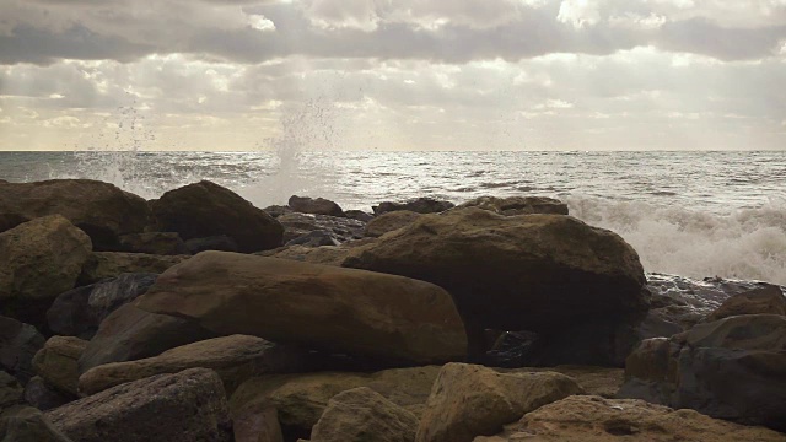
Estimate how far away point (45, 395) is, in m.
5.46
